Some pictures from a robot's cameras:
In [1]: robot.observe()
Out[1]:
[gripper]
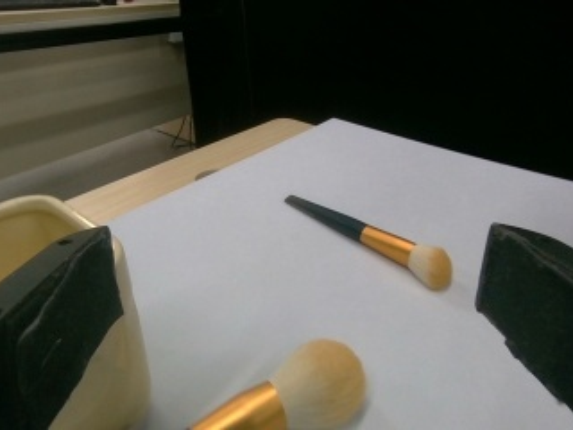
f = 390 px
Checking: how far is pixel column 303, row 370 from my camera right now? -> about 0.200 metres
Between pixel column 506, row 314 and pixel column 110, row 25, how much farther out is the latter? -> about 0.908 metres
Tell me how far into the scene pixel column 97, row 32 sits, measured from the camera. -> about 0.967 metres
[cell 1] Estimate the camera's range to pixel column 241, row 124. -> about 1.511 metres
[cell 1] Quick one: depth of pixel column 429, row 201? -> about 0.425 metres
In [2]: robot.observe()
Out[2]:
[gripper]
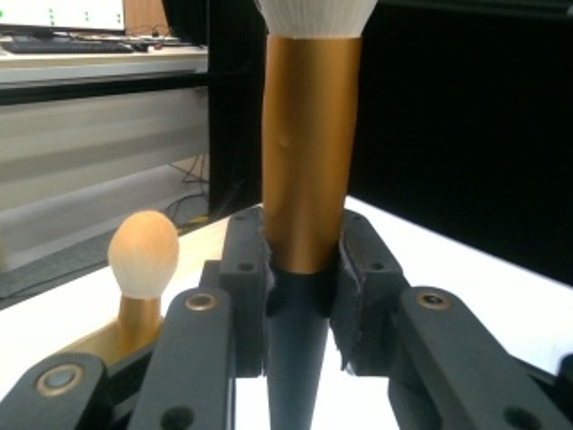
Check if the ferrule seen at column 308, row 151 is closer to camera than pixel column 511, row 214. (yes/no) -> yes
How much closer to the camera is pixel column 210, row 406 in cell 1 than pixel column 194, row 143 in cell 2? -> 1.690 metres
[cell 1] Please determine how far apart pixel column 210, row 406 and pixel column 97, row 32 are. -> about 1.049 metres
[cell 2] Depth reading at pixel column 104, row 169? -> about 1.528 metres
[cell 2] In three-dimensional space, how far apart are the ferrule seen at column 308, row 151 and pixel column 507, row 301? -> about 0.513 metres
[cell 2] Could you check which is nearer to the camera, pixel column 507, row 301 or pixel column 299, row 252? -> pixel column 299, row 252
